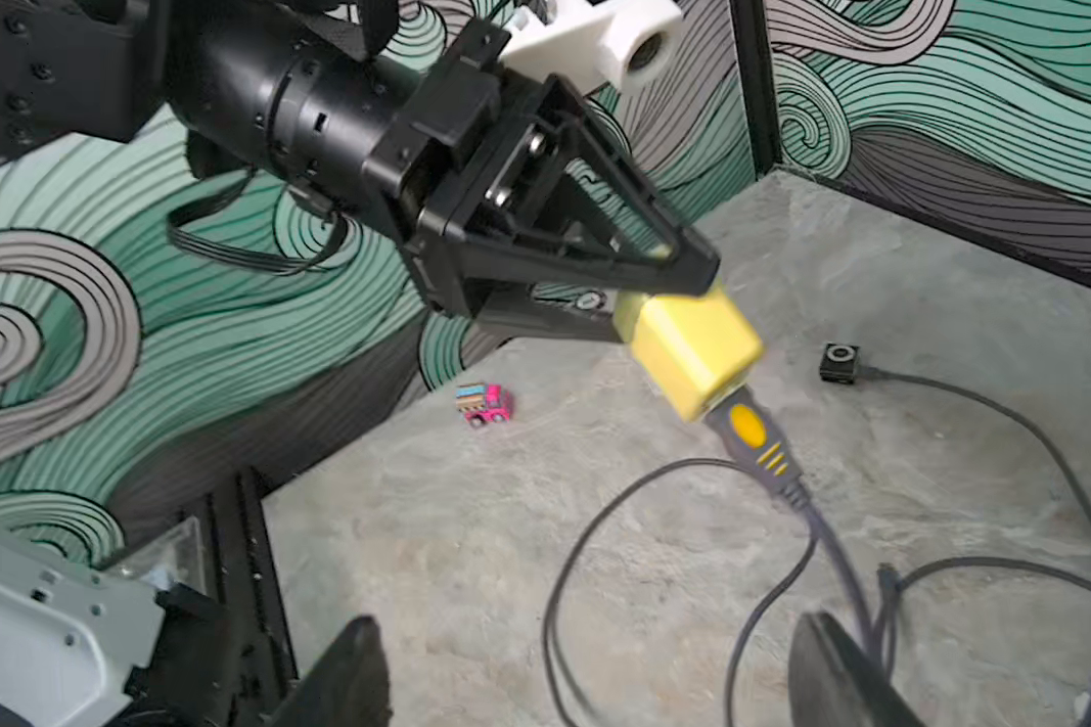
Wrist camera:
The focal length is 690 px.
1. Suppose a calibration error shifted a marker from the yellow block at 691,337 to the toy car. In which direction is the shift, right or left?
left
2. Sweeping the yellow block at 691,337 away from the toy car means moving it which way in the image, left or right?
right
3. Suppose you list the objects from nearest to farthest relative to the camera. Is the toy car listed later than the yellow block at 691,337?
yes
4. Subtracting the camera distance of the toy car from that of the yellow block at 691,337, is the result negative or positive?
negative
